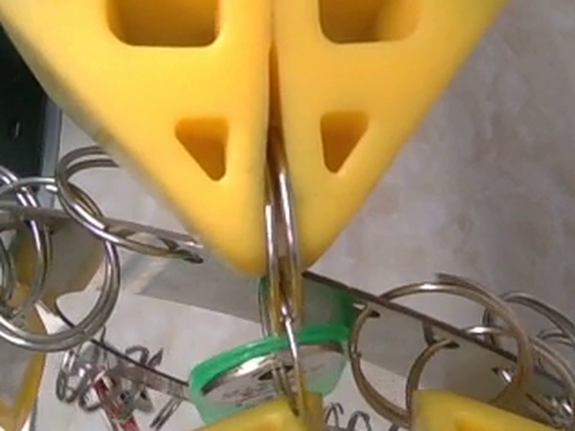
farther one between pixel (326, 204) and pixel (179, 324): Pixel (179, 324)
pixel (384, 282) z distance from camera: 45.7 cm
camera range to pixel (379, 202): 48.0 cm
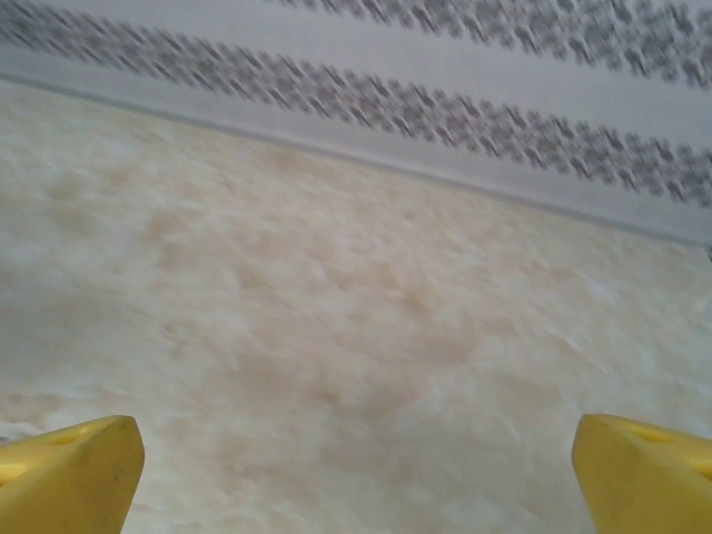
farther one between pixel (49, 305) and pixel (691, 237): Pixel (691, 237)
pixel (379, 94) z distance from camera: 57.4 cm
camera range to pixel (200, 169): 55.3 cm
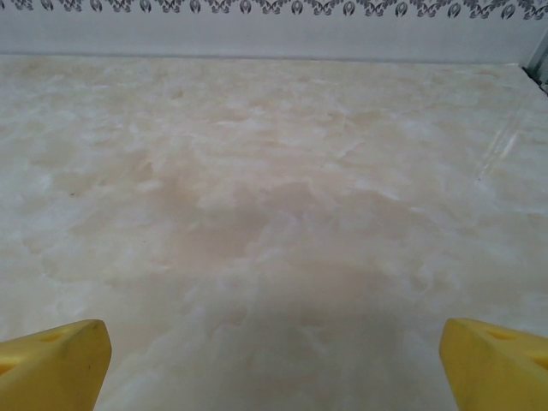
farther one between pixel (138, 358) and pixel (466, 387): Pixel (138, 358)
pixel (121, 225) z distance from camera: 22.3 cm
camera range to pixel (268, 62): 38.5 cm
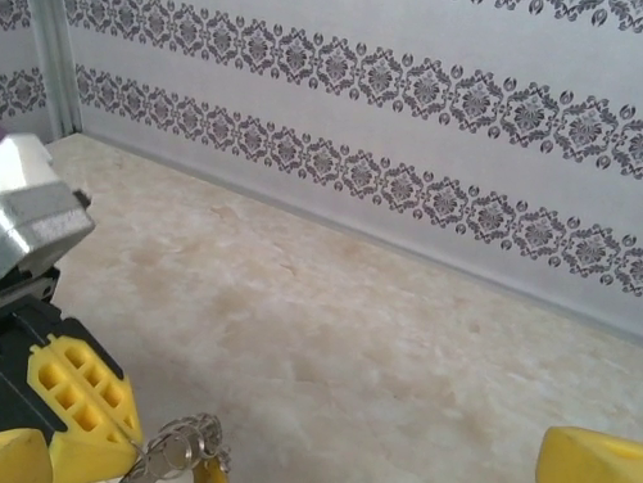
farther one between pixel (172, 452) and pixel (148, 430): Pixel (148, 430)
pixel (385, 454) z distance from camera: 43.0 cm
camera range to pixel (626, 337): 61.9 cm
